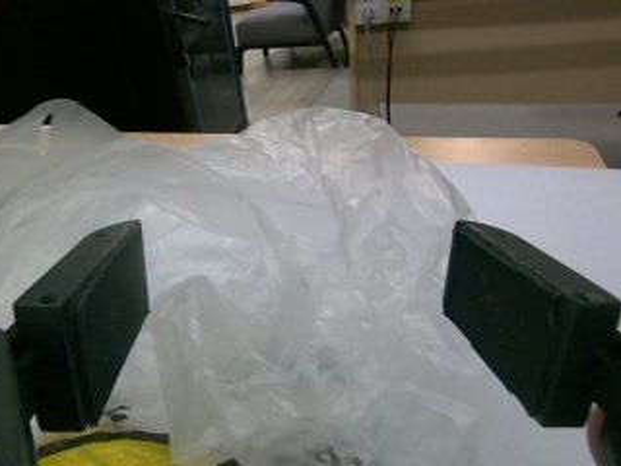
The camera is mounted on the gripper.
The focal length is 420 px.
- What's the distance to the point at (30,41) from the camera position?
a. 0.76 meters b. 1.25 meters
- b.
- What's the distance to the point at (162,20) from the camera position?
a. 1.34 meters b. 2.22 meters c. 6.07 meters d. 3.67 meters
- a.
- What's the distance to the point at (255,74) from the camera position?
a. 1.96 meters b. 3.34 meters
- b.
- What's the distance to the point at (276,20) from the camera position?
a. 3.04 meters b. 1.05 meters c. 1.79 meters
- a.
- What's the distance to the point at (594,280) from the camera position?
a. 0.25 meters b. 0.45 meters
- a.
